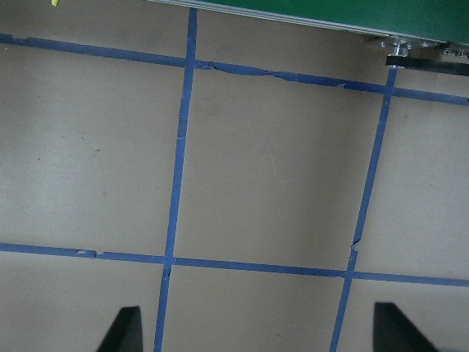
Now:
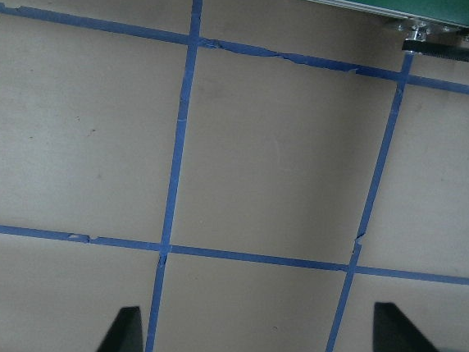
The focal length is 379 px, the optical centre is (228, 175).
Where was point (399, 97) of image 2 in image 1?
[386, 108]
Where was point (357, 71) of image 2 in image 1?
[344, 86]
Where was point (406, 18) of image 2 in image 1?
[387, 36]
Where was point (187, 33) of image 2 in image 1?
[184, 56]
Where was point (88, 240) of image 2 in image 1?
[94, 255]
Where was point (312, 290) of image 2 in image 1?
[312, 296]
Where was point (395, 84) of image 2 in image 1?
[382, 97]
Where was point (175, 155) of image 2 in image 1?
[175, 171]
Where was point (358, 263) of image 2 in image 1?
[356, 269]
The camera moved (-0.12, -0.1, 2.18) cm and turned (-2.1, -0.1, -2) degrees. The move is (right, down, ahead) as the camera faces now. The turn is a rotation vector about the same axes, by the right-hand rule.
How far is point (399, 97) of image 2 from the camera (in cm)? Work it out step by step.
Match in image 1: (386, 108)
Lens distortion: small
Without the rotation = (386, 108) rotated by (2.1, 0.1, 2) degrees = (390, 99)
Disparity in x = 390 − 399 = -9 px, too small to triangulate
Depth by eye ≈ 43.5 cm
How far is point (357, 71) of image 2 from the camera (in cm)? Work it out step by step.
Match in image 1: (344, 86)
Lens distortion: small
Without the rotation = (344, 86) rotated by (2.1, 0.1, 2) degrees = (349, 75)
Disparity in x = 349 − 357 = -8 px, too small to triangulate
Depth by eye ≈ 42.4 cm
